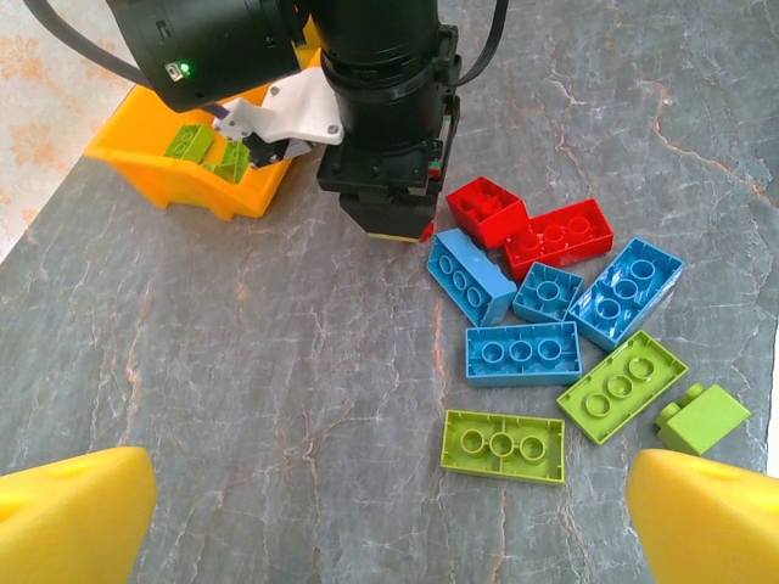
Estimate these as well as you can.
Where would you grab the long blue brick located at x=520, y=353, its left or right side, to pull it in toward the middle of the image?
left

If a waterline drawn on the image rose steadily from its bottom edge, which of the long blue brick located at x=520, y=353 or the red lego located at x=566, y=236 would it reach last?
the red lego

